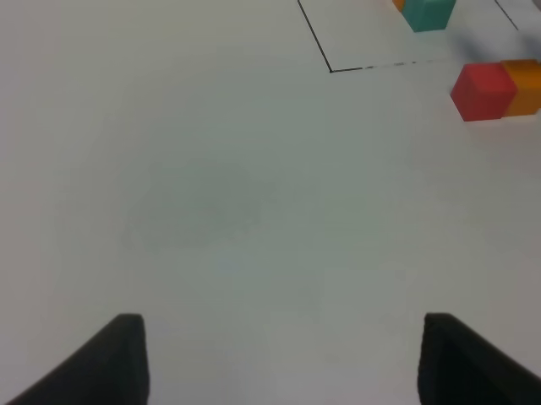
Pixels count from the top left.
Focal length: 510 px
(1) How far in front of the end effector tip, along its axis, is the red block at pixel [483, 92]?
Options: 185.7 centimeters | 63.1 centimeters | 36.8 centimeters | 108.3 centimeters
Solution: 36.8 centimeters
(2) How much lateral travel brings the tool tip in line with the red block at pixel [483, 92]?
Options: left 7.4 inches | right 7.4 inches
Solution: right 7.4 inches
